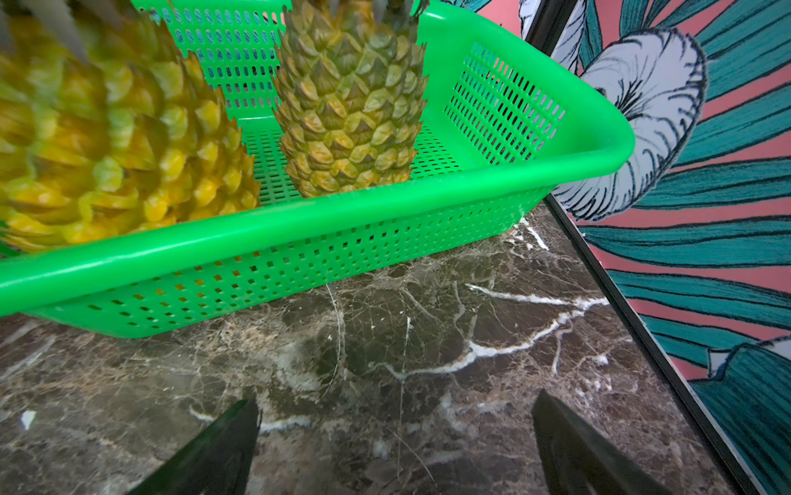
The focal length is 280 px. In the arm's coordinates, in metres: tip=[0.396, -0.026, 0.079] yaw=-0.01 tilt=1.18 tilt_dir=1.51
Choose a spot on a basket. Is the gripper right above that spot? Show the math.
Basket: at (299, 231)
Going straight down, the gripper lands at: (374, 446)
Gap right in the image ≈ -0.037 m
Gap up in the image ≈ 0.043 m
Image right, in the arm's axes = (cos(yaw), sin(yaw)) = (cos(-0.01), sin(-0.01)) = (1.000, -0.010)
Image up, in the arm's axes = (-sin(yaw), cos(yaw)) = (0.010, 1.000)
Move = gap right * image right + gap up * image up = -0.037 * (1.000, -0.010) + 0.043 * (0.010, 1.000) = (-0.037, 0.043) m
Goal = tip + move = (0.396, -0.026) + (-0.037, 0.043) = (0.359, 0.017) m
Distance to move = sqrt((-0.037)^2 + 0.043^2) = 0.057 m
Lined up (within 0.02 m)? 0.057 >= 0.02, so no
